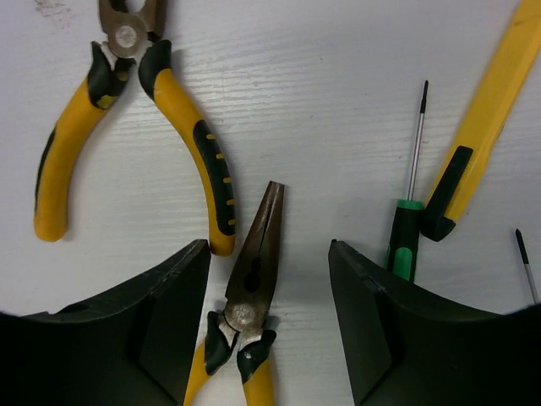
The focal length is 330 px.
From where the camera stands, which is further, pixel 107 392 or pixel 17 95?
pixel 17 95

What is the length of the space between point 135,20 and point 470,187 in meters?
0.154

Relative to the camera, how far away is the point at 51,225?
6.23 inches

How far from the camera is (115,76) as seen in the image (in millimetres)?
145

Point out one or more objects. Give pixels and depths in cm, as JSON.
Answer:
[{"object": "long-nose pliers", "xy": [252, 300], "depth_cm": 14.9}, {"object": "green-collared screwdriver", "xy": [406, 229], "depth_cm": 13.7}, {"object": "yellow bar", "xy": [494, 101], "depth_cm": 12.7}]

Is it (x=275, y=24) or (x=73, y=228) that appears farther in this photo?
(x=73, y=228)

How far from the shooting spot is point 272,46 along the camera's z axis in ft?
0.469

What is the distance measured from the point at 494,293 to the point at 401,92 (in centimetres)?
9.5

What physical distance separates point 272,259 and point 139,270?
0.227 feet

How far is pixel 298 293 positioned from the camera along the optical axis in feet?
0.509

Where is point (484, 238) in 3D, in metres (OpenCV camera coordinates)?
(0.093, 0.016, 0.141)

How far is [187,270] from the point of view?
0.367ft

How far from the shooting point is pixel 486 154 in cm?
12.8

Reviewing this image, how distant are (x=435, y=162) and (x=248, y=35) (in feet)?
0.319

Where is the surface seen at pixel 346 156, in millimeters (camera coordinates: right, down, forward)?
(34, -20, 144)

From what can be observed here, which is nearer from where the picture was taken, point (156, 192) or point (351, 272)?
point (351, 272)

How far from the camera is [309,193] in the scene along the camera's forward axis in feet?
0.488

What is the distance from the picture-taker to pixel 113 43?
0.142 metres
